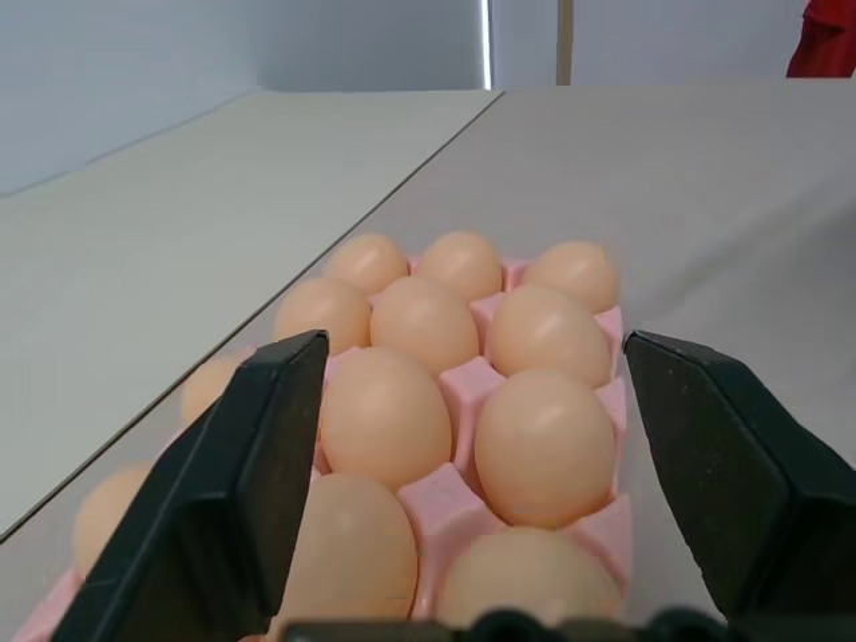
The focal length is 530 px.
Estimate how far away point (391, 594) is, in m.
0.112
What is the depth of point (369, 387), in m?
0.147
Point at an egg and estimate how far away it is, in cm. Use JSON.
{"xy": [420, 320], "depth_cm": 17.8}
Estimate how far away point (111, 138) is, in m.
0.574
